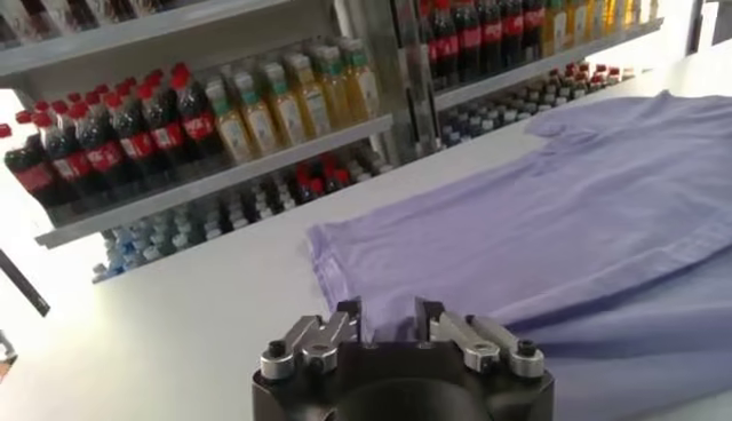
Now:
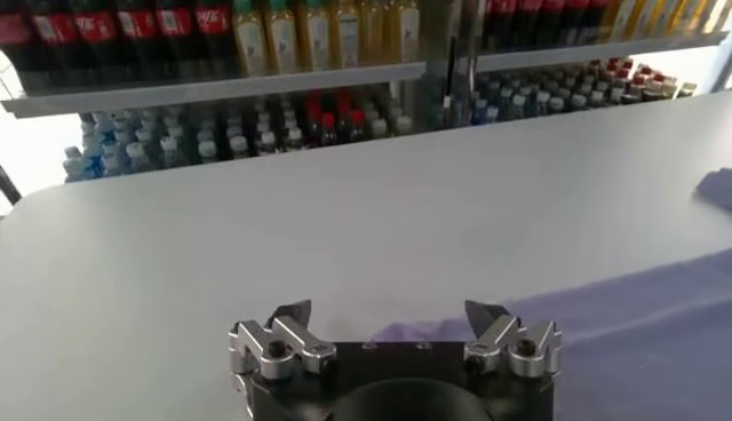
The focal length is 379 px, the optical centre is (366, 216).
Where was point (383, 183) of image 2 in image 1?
[347, 224]
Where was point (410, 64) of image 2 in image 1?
[378, 119]
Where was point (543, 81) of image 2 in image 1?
[509, 101]
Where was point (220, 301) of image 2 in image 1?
[215, 350]
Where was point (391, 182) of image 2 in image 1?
[354, 222]
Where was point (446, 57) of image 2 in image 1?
[406, 106]
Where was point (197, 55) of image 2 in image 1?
[190, 158]
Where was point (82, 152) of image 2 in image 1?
[107, 266]
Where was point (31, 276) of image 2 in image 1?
[64, 366]
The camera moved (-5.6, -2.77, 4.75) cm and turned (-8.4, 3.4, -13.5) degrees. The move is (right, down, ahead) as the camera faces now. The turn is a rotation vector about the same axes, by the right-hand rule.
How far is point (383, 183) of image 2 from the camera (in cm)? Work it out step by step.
In image 1: (347, 224)
Lens distortion: small
Corrected for the turn = (347, 224) rotated by (8.4, -3.4, 13.5) degrees = (329, 161)
Disparity in x = 329 - 383 = -54 px
Pixels from centre = 329 - 366 = -37 px
Depth = (focal length * move right - pixels from centre * move ahead) / disparity = (379 * (-5.6) - (-37) * 4.75) / (-54) = (-2122.4 - (-175.75)) / (-54) = -1946.65 / (-54) = 36.0 cm
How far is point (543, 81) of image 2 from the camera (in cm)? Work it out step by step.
In image 1: (509, 101)
Lens distortion: small
Corrected for the turn = (509, 101) rotated by (8.4, -3.4, 13.5) degrees = (520, 77)
Disparity in x = 520 - 543 = -23 px
Pixels from centre = 520 - 366 = 154 px
Depth = (focal length * move right - pixels from centre * move ahead) / disparity = (379 * (-5.6) - 154 * 4.75) / (-23) = (-2122.4 - 731.5) / (-23) = -2853.9 / (-23) = 124.1 cm
